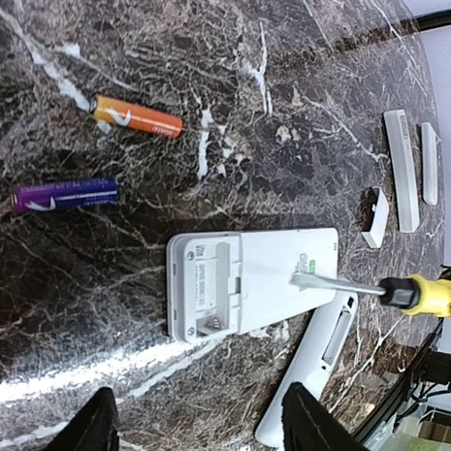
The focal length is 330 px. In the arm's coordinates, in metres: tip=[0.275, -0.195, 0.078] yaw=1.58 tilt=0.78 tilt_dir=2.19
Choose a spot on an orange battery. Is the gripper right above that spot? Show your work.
Orange battery: pixel (114, 112)
Spot straight below the gripper: (113, 344)
Gap right in the image ≈ -0.002 m
Gap up in the image ≈ 0.103 m
Image right, in the arm's axes = (cos(yaw), sin(yaw)) = (cos(1.58), sin(1.58)) = (-0.009, 1.000)
Image up, in the arm's axes = (-sin(yaw), cos(yaw)) = (-1.000, -0.009)
Move = gap right · image right + gap up · image up = -0.002 · (-0.009, 1.000) + 0.103 · (-1.000, -0.009) = (-0.103, -0.003) m
New position = tip + move = (0.275, -0.195) + (-0.103, -0.003) = (0.172, -0.198) m
Distance to move = √((-0.103)² + (-0.003)²) = 0.103 m
Lined up (within 0.02 m)? 0.103 ≥ 0.02, so no
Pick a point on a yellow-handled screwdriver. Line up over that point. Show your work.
Yellow-handled screwdriver: pixel (413, 294)
Spot straight below the gripper: (113, 344)
Gap right in the image ≈ 0.094 m
Gap up in the image ≈ 0.022 m
Image right, in the arm's axes = (cos(yaw), sin(yaw)) = (cos(1.58), sin(1.58)) = (-0.009, 1.000)
Image up, in the arm's axes = (-sin(yaw), cos(yaw)) = (-1.000, -0.009)
Move = gap right · image right + gap up · image up = 0.094 · (-0.009, 1.000) + 0.022 · (-1.000, -0.009) = (-0.023, 0.094) m
New position = tip + move = (0.275, -0.195) + (-0.023, 0.094) = (0.252, -0.101) m
Distance to move = √((-0.023)² + 0.094²) = 0.097 m
Lined up before moving (within 0.02 m)? 0.097 ≥ 0.02, so no
